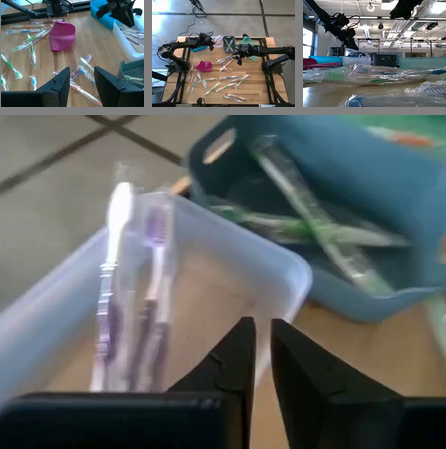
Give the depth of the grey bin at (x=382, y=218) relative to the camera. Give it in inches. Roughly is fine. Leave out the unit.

11

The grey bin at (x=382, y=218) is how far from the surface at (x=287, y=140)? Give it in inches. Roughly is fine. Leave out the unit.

5

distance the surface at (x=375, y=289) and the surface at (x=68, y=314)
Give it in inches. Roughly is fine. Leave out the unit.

9

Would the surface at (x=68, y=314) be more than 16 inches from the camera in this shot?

no

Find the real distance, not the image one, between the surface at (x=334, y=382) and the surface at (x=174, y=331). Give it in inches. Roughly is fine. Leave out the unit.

7

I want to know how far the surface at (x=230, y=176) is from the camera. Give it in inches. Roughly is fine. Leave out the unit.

11

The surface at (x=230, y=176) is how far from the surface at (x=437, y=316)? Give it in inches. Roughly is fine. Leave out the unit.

9

